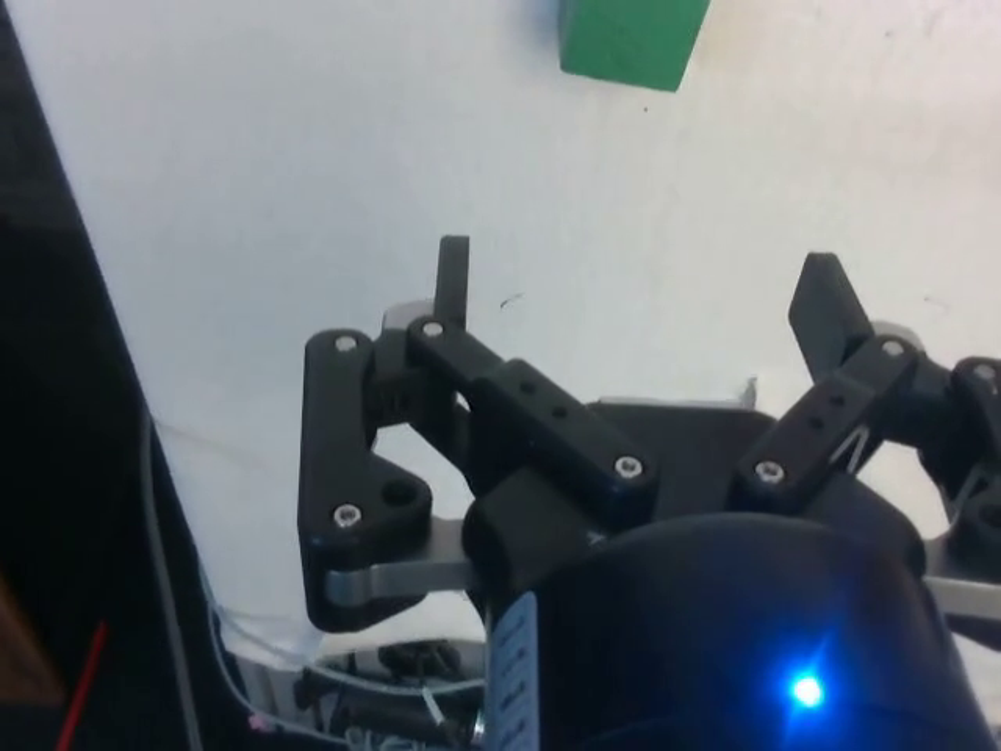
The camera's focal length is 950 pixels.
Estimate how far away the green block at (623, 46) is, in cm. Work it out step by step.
Physical span ≈ 5.3 cm
Opposite edges: (559, 46), (693, 46)
Span in the image = 693 − 559 = 134 px
Distance from the camera = focal length × physical span ÷ span in the image = 950 × 5.3 ÷ 134 = 37.6 cm
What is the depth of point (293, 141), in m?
0.468
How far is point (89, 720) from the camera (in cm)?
103.8
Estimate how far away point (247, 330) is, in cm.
56.0
